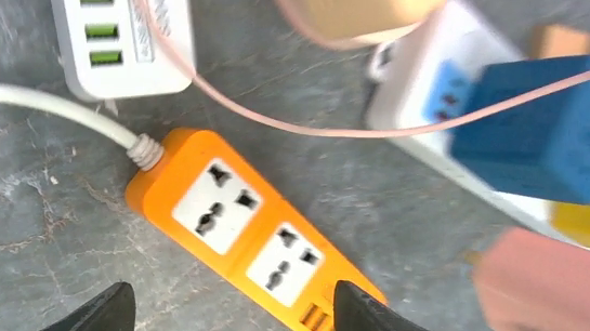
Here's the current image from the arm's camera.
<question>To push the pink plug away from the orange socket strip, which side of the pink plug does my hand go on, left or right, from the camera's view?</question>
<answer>Left.</answer>
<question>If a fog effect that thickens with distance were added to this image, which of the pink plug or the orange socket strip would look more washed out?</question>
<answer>The orange socket strip.</answer>
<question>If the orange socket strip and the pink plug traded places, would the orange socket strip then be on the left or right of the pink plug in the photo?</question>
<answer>Right.</answer>
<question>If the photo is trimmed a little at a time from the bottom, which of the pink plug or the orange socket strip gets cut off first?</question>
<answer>The pink plug.</answer>
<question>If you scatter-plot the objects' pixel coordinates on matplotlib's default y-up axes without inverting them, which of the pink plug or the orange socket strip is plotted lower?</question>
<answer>The orange socket strip.</answer>
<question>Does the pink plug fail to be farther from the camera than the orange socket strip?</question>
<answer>Yes.</answer>
